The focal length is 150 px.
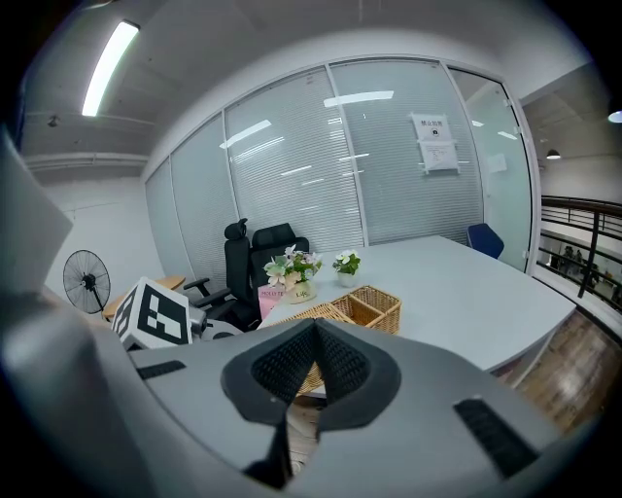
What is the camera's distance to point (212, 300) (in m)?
0.738

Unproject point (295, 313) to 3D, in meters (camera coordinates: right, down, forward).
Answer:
(-0.064, 0.226, 0.472)

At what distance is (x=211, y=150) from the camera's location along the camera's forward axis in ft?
3.964

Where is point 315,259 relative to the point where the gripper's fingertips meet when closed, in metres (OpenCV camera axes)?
(0.009, -0.009, 0.436)

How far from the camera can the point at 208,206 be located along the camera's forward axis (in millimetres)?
1365

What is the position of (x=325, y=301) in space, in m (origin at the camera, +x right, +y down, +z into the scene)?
(0.038, 0.196, 0.517)

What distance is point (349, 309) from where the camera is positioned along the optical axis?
14.99 inches

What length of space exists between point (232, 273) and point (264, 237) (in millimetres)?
447

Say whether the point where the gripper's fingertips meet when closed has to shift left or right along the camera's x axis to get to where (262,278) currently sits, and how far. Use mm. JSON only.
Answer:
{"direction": "left", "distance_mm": 387}

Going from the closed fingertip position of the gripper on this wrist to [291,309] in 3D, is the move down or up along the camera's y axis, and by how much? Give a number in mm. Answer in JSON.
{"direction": "down", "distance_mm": 170}

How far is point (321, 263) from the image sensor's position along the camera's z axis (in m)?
0.558

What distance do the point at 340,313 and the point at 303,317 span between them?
82mm

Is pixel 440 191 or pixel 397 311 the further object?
pixel 440 191

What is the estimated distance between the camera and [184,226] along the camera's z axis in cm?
153.6

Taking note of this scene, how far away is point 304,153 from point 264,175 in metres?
0.389

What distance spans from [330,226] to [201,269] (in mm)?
1718

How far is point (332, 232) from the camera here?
45.14 inches

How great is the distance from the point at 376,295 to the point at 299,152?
1.155 metres

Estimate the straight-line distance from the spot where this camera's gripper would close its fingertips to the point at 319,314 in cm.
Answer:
22.4

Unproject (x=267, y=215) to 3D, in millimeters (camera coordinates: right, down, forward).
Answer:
(-411, -280, 1235)

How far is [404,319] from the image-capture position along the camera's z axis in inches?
13.10

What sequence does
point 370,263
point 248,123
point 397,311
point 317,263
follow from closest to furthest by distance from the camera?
point 397,311 → point 317,263 → point 370,263 → point 248,123

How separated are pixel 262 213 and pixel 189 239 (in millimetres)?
1231

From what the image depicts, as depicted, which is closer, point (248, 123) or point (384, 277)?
point (384, 277)

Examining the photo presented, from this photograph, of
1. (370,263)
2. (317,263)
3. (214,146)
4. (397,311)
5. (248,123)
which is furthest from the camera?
(214,146)

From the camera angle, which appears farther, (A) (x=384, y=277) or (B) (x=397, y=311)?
(A) (x=384, y=277)

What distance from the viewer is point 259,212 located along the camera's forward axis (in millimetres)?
1248
